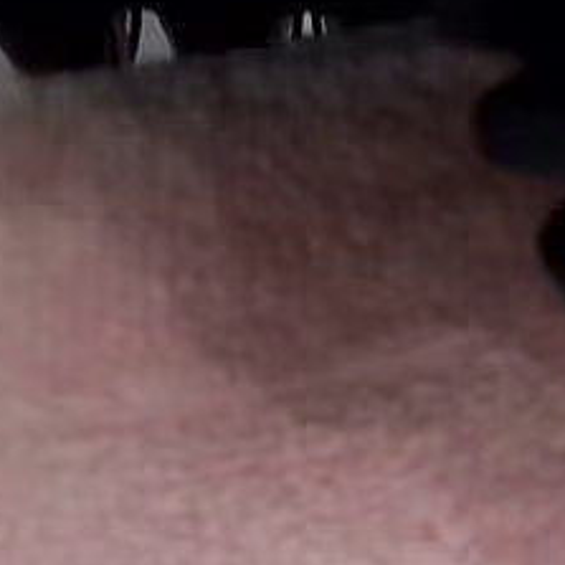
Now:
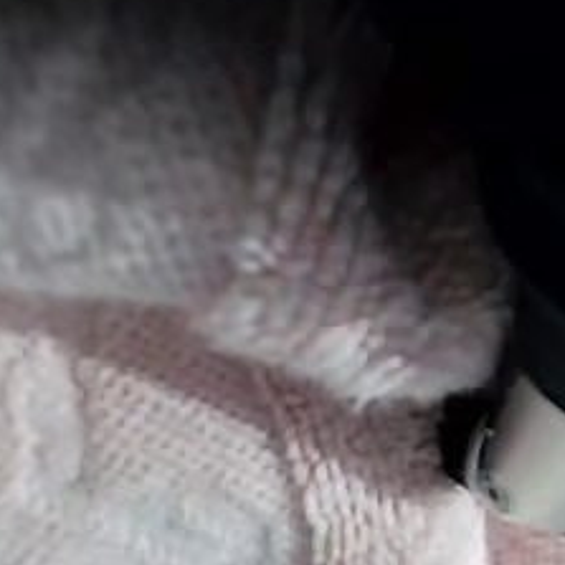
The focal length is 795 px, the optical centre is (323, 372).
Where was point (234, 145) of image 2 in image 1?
moved
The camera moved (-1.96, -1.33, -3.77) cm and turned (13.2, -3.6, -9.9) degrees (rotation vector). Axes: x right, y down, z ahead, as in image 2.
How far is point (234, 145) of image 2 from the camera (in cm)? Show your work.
Same point in image 1: it moved, so can't triangulate
Estimated depth ≈ 10.2 cm
